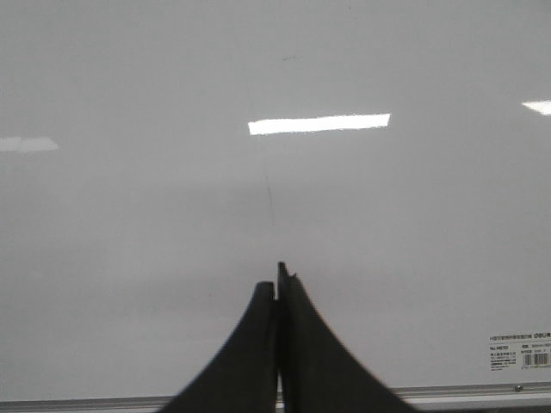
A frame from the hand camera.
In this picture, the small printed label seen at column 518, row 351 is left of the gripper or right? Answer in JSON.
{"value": "right"}
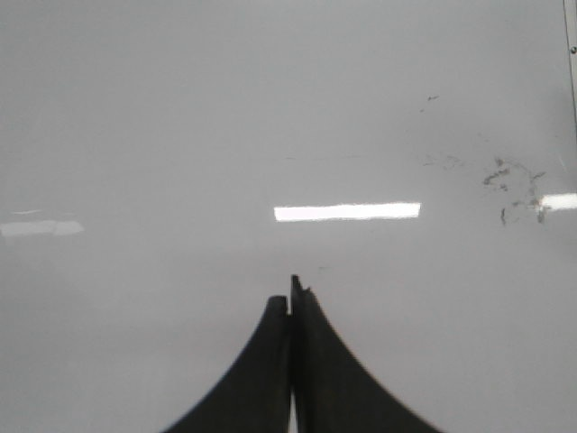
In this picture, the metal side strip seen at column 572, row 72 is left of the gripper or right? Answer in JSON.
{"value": "right"}
